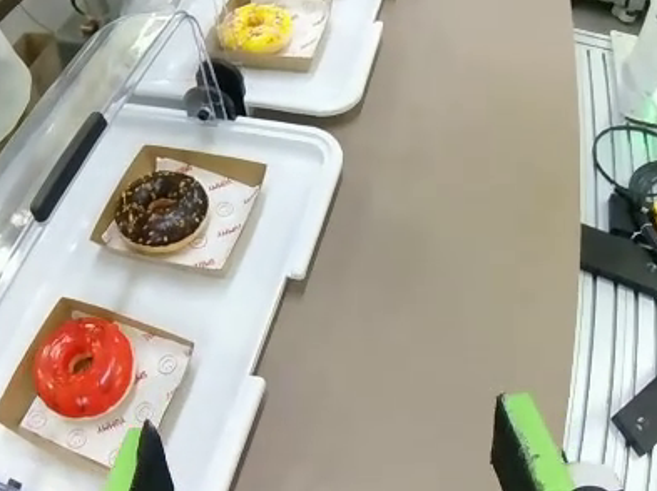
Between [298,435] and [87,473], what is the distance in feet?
0.567

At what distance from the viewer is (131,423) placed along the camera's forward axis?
1.561 feet

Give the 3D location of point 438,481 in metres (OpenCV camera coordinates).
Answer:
(0.090, 0.186, 0.450)

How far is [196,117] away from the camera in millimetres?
638

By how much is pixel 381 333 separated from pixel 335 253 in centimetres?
9.4

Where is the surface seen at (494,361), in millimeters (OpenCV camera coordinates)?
(144, 100, 506)

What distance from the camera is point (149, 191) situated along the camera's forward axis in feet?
1.917

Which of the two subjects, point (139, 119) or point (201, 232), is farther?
point (139, 119)

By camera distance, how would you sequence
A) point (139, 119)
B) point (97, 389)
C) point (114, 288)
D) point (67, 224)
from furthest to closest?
point (139, 119), point (67, 224), point (114, 288), point (97, 389)

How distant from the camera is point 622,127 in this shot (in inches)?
33.63

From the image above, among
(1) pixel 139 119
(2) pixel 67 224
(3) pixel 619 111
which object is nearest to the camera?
(2) pixel 67 224

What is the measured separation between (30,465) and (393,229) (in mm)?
395

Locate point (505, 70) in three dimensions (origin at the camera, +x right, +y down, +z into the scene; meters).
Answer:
(0.224, -0.216, 0.716)

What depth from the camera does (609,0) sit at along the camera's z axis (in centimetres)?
217.6

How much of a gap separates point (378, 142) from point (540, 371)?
299 mm

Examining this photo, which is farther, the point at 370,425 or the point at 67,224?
the point at 67,224

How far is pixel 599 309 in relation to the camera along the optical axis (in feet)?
2.260

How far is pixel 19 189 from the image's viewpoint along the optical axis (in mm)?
396

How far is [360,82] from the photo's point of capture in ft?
2.206

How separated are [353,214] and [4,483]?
0.401m

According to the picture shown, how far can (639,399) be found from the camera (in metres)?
0.608

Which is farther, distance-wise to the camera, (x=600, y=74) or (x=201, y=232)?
(x=600, y=74)

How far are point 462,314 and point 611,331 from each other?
267mm
